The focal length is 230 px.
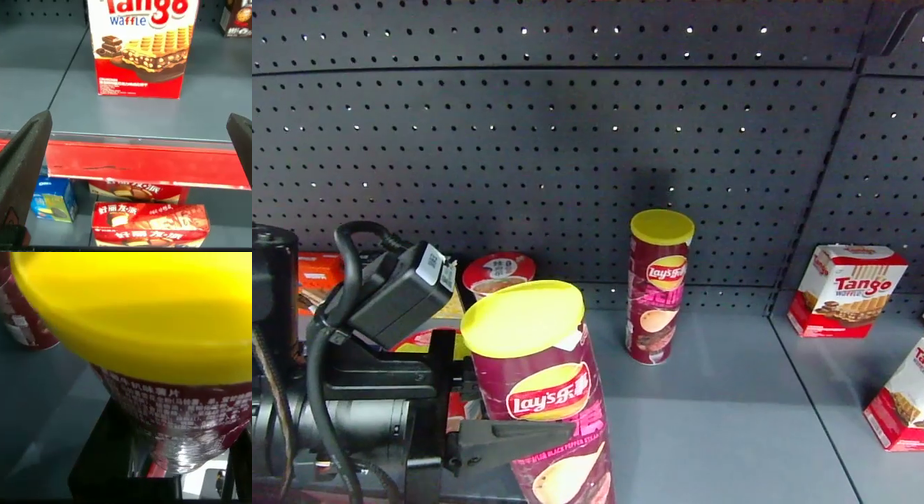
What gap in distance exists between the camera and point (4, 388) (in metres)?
0.29

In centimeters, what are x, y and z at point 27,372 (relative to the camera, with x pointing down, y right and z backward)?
(-0.6, -11.8, -29.8)

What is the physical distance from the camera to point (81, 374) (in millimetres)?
297

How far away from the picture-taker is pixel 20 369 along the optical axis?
0.30m

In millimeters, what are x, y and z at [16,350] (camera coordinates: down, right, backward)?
(-35, -138, -316)

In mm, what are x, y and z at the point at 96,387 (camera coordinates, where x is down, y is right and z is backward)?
(12, -34, -286)

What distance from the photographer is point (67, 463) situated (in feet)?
0.80

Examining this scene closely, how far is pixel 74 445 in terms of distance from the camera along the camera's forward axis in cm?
25.1

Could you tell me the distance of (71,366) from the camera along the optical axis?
304 millimetres

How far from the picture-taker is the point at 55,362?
307 mm

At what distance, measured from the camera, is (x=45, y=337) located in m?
0.30

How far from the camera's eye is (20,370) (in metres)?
0.30
